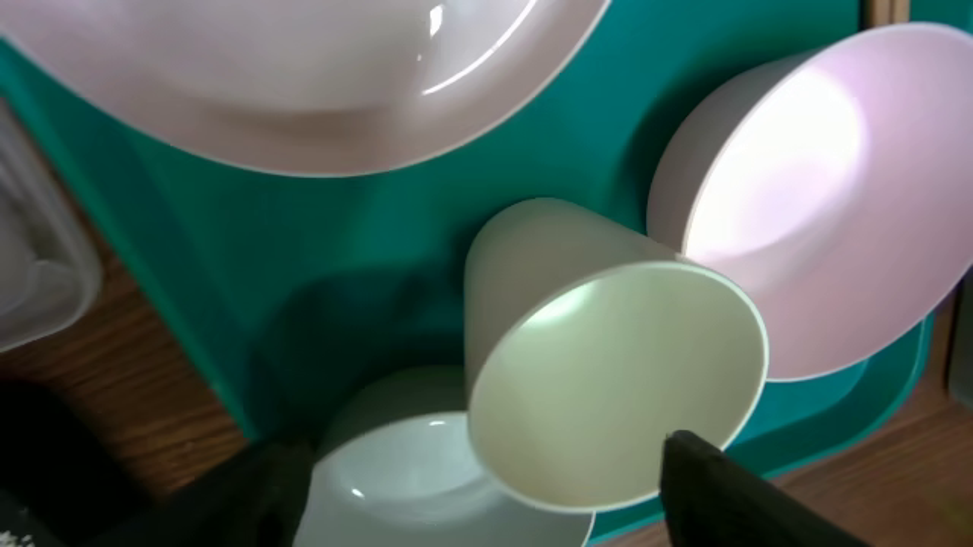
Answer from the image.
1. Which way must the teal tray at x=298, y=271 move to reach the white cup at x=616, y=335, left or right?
right
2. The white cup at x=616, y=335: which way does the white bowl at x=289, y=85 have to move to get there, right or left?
right
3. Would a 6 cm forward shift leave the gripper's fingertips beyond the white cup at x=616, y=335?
no
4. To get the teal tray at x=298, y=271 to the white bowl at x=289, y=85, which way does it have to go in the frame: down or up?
up
